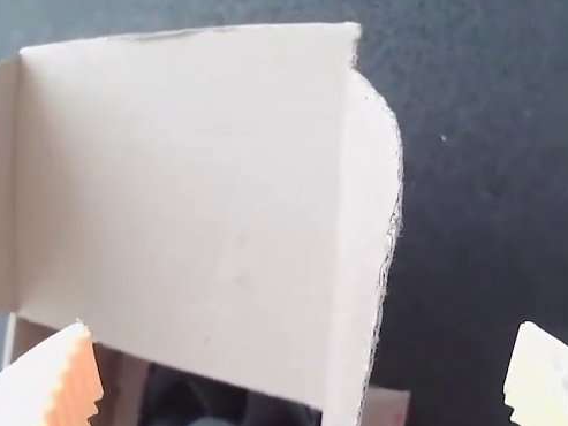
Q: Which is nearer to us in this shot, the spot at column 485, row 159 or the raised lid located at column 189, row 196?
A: Between the spot at column 485, row 159 and the raised lid located at column 189, row 196, the one more in the foreground is the raised lid located at column 189, row 196.
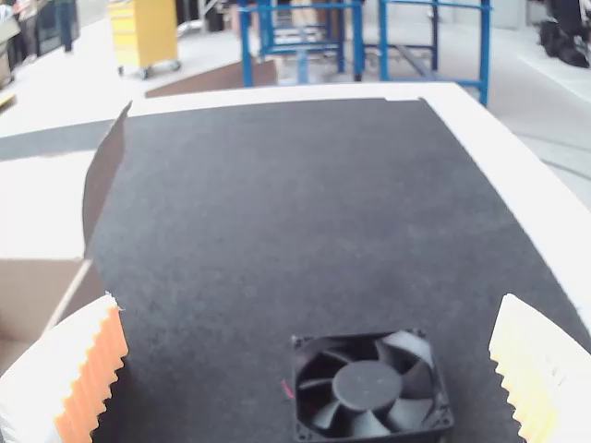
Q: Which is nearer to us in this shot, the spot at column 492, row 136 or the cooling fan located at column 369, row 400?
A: Between the spot at column 492, row 136 and the cooling fan located at column 369, row 400, the one more in the foreground is the cooling fan located at column 369, row 400.
